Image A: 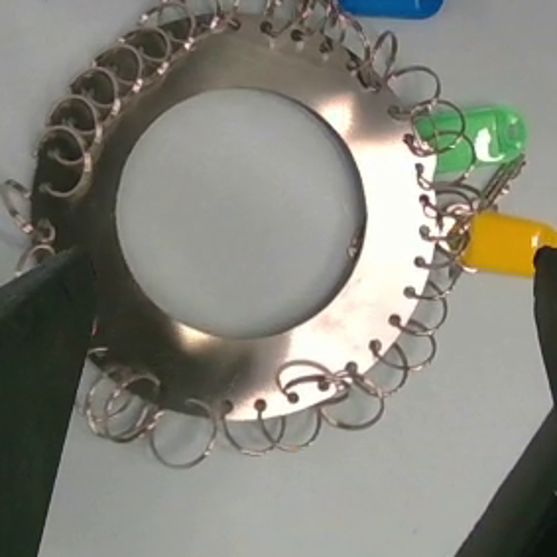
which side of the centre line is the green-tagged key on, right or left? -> Right.
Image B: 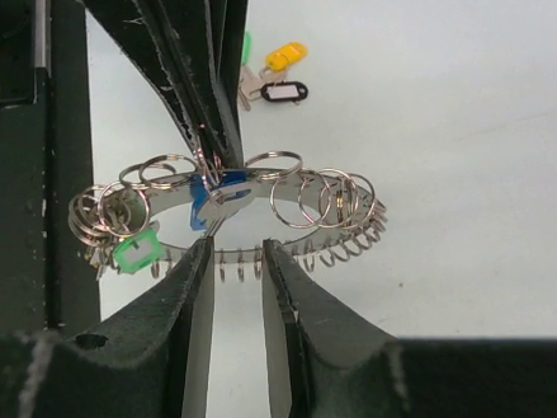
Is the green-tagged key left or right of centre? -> Left.
